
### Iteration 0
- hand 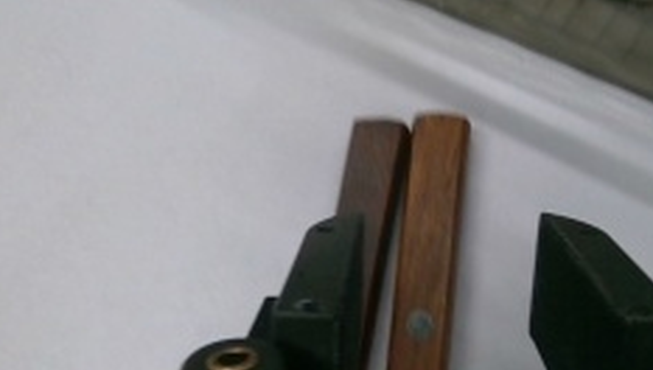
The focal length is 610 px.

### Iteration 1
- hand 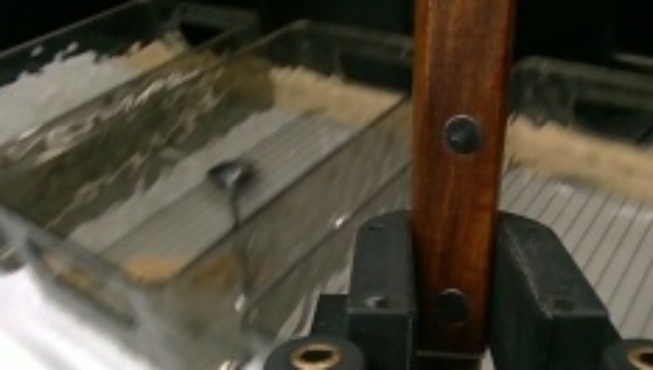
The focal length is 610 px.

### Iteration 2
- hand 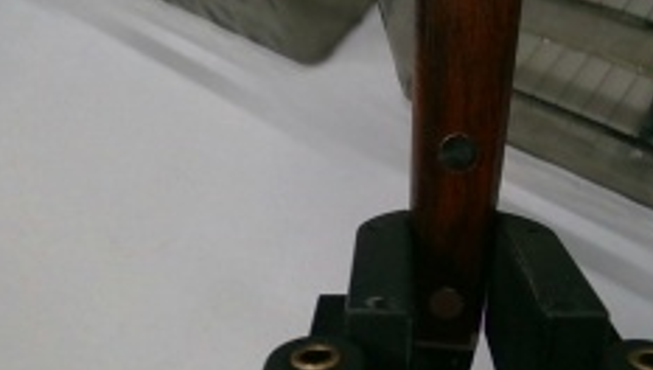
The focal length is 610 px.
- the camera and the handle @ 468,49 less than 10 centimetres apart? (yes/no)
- Yes
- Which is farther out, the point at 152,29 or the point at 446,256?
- The point at 152,29
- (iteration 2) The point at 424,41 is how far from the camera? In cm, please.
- 8 centimetres
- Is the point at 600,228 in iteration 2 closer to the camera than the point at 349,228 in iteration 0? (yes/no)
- No
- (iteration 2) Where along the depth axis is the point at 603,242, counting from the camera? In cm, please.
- 19 centimetres
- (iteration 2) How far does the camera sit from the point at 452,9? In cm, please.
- 7 centimetres
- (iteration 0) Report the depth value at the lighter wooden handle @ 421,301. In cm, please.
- 14 centimetres
